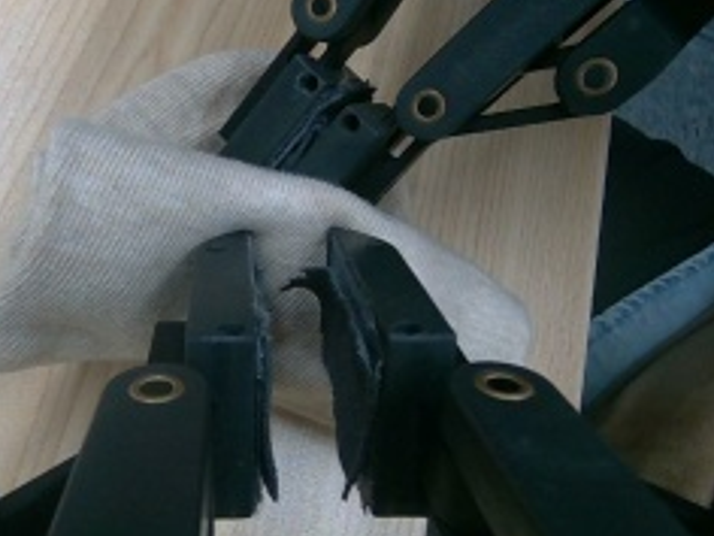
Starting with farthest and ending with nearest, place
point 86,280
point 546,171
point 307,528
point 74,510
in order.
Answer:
1. point 546,171
2. point 307,528
3. point 86,280
4. point 74,510

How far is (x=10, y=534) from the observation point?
6.0 cm

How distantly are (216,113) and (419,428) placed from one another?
73 mm

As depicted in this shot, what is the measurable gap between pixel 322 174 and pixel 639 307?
8.57 inches

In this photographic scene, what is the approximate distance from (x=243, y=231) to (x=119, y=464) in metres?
0.04

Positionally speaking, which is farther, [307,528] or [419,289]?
[307,528]

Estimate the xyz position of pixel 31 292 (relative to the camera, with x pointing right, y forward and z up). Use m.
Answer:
(-0.039, 0.074, -0.003)

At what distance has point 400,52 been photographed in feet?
0.58

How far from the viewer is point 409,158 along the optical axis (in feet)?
0.33

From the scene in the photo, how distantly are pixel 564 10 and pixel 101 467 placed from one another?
0.08 metres

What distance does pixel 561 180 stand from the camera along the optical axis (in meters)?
0.18

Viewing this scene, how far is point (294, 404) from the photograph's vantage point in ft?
0.39

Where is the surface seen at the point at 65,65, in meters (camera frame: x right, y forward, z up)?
(-0.067, 0.143, 0.047)

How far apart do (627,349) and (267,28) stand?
192 millimetres

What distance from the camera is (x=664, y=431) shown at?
21.7 cm

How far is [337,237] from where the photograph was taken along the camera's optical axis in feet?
0.31

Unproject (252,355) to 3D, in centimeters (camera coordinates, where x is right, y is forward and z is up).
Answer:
(-1.2, 7.4, -1.0)

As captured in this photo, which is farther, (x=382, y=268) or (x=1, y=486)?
(x=1, y=486)

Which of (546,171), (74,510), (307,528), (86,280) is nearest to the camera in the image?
(74,510)

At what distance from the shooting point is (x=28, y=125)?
0.14 meters

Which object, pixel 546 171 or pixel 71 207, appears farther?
pixel 546 171

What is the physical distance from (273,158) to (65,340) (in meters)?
0.04

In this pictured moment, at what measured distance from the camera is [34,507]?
0.209 ft
